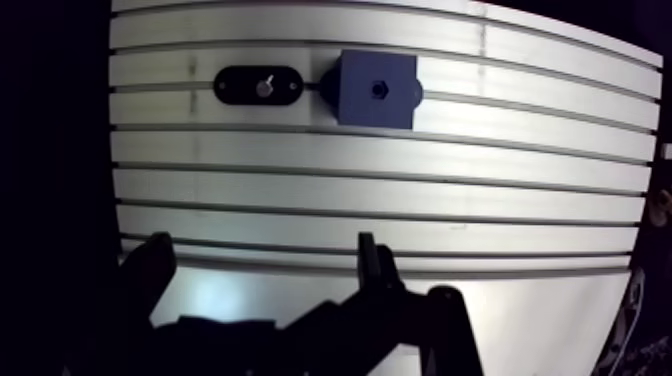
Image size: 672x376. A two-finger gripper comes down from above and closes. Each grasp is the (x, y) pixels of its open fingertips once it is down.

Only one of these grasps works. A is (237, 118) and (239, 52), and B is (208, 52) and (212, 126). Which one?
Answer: A

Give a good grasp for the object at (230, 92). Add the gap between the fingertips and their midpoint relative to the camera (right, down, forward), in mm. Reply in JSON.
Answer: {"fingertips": [[258, 115], [259, 56]], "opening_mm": 69, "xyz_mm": [-84, -129, 422]}

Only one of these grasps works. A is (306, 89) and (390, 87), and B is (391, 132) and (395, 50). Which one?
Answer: B

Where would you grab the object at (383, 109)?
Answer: [[391, 51], [391, 131]]

